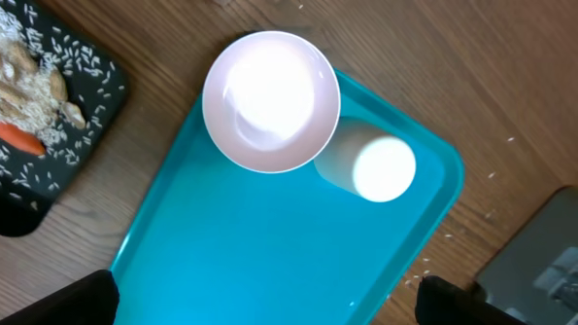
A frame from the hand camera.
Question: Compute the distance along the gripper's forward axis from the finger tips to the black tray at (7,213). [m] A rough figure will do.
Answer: Close to 0.19 m.

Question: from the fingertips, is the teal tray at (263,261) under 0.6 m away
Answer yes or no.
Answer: Yes

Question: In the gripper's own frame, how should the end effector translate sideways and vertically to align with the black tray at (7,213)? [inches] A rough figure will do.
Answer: It's 10 in to the left and 4 in down in the gripper's frame.

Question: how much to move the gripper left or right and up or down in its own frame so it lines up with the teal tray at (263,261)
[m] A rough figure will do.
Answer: The alignment correction needed for the teal tray at (263,261) in the gripper frame is 0.01 m to the left and 0.18 m down.

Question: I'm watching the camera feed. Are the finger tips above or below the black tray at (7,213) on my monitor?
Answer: In the image, the finger tips are below the black tray at (7,213).

